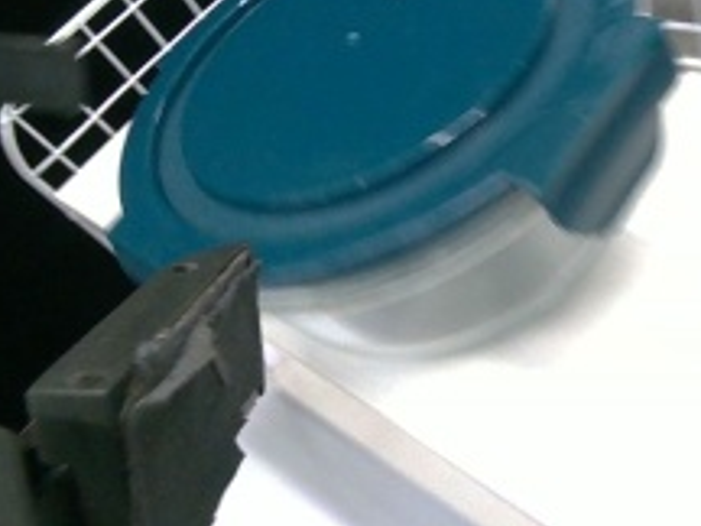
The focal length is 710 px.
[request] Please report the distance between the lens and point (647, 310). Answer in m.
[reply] 0.18 m
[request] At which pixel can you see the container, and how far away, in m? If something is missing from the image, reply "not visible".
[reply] (384, 82), 0.17 m
